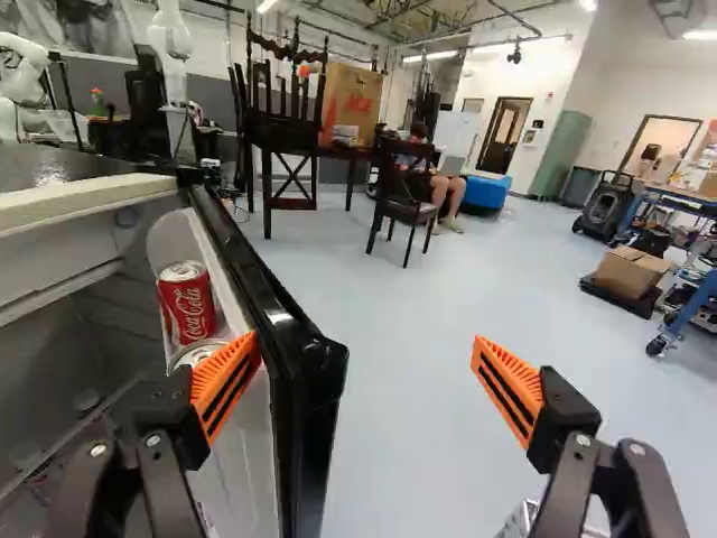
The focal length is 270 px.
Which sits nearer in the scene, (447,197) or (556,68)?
(447,197)

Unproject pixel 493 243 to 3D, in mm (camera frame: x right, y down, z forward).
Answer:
(1444, -424, 3124)

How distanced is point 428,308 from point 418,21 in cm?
834.9

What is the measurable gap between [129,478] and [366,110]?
2920 mm

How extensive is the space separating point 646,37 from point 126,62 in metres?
8.771

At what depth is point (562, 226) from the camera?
4586 mm

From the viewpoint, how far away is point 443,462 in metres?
0.911

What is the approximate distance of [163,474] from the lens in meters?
0.089

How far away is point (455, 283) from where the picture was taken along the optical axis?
6.902ft

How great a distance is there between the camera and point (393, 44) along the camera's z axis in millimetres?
7076

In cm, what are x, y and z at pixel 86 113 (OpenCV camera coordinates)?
(-255.7, -150.4, 230.7)

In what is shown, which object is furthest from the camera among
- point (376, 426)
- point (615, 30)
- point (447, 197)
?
point (615, 30)

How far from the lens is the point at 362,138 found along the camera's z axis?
8.501ft

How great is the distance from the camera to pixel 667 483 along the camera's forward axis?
0.281ft

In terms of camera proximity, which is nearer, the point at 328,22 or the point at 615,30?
the point at 615,30

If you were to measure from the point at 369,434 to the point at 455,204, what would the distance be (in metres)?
2.944

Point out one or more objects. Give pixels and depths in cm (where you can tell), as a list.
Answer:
- dark chair (406, 200): 206.7 cm
- red drink can (186, 303)

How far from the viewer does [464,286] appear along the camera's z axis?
207.3cm
